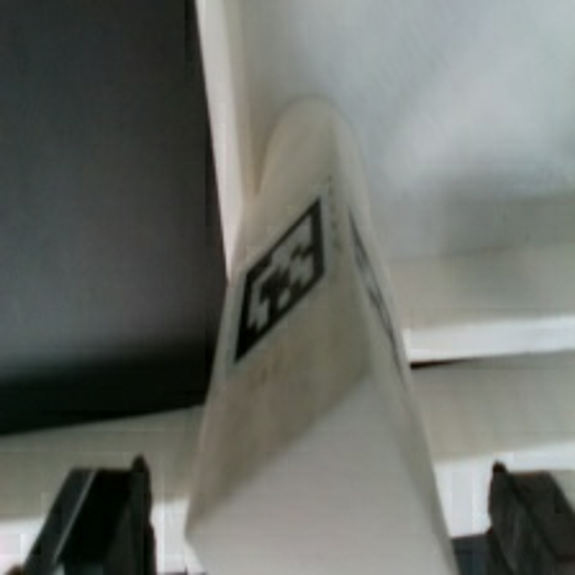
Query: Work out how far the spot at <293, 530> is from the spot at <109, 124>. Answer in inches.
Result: 4.4 in
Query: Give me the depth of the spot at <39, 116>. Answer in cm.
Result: 13.7 cm
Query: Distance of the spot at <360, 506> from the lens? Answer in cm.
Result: 5.6 cm
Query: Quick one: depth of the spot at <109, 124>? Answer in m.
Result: 0.138 m
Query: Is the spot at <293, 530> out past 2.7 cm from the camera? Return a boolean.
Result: true
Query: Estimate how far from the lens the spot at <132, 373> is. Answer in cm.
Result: 16.7 cm
